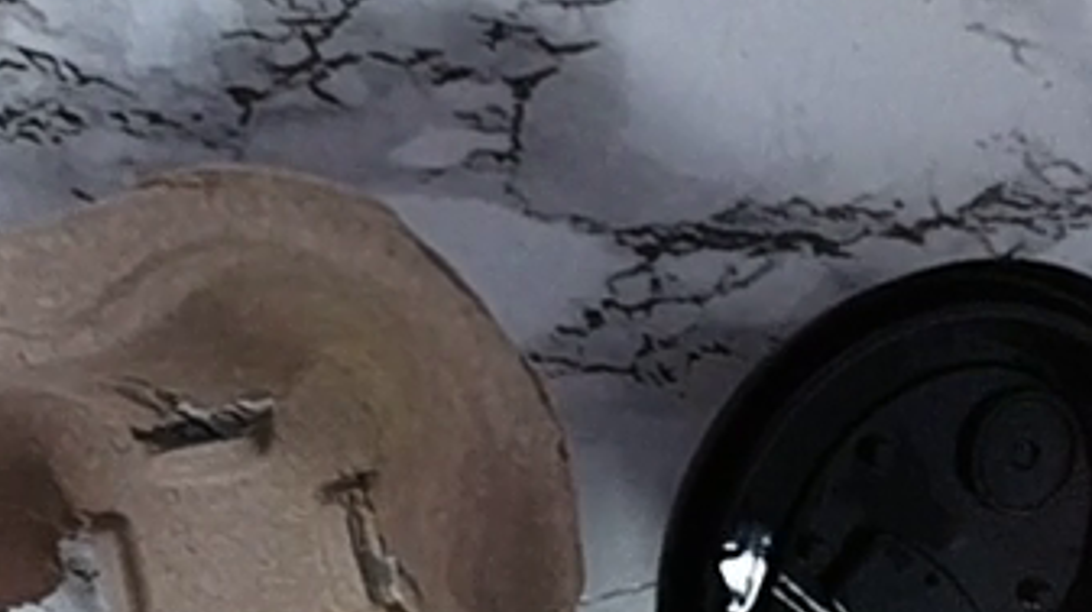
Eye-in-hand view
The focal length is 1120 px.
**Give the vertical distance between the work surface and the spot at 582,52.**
Its height is 0.0 cm.

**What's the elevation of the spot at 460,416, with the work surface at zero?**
Its height is 5.2 cm.

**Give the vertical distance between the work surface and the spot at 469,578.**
Its height is 5.5 cm.

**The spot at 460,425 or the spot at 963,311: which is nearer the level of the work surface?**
It's the spot at 963,311.

